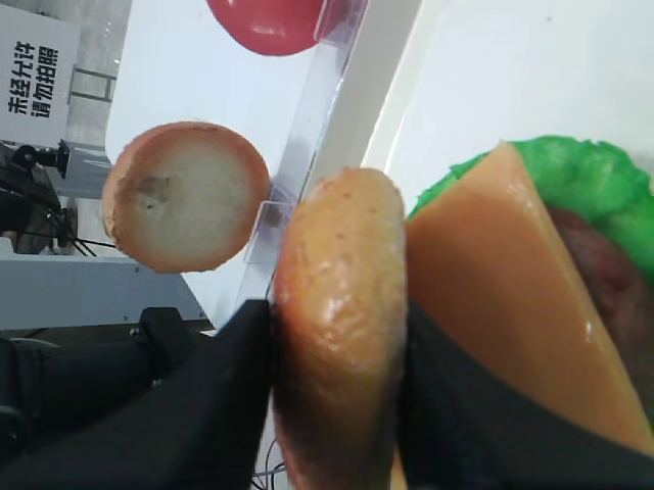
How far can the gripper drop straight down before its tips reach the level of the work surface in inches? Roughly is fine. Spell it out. Four inches
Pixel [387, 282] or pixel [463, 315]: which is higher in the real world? Pixel [387, 282]
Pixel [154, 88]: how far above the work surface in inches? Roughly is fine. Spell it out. Zero inches
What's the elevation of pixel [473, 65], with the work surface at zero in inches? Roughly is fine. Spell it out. Zero inches
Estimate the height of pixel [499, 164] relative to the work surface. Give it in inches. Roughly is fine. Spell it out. Two inches
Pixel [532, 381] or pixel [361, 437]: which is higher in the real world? Pixel [361, 437]
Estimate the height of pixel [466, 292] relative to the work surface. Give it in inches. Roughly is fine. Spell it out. Two inches
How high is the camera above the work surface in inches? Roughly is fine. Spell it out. Seven inches
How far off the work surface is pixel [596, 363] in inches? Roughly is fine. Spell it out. Two inches
